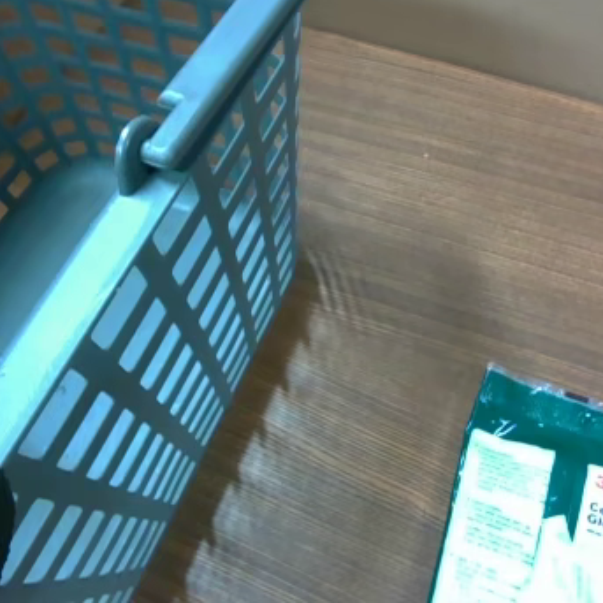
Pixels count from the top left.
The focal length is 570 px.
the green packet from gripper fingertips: 31.0 centimetres
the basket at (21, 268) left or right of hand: left
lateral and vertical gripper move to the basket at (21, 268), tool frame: 22.2 centimetres to the left, 10.5 centimetres down
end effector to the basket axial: 32.5 centimetres
